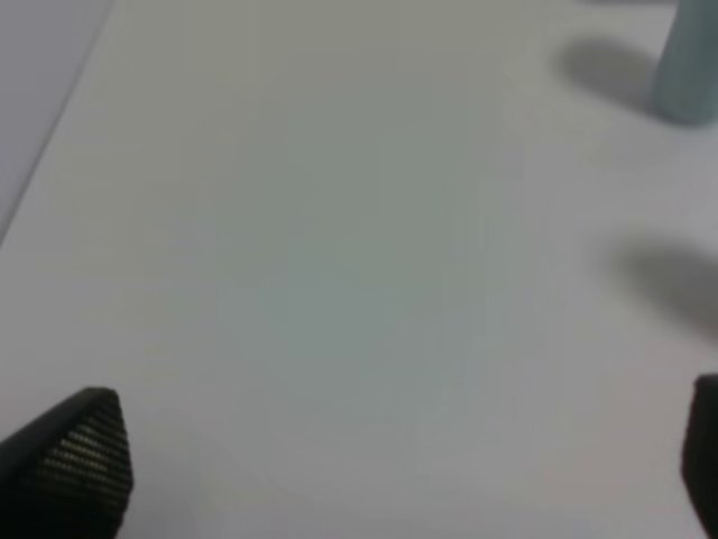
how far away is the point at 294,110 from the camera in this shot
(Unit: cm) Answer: 47.8 centimetres
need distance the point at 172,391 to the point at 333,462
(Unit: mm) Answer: 88 millimetres
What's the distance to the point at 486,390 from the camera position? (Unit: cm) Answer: 33.7 centimetres
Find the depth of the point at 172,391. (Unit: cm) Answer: 33.5 centimetres
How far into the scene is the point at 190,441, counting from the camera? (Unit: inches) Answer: 12.5 inches
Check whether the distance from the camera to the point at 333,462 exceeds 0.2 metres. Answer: yep
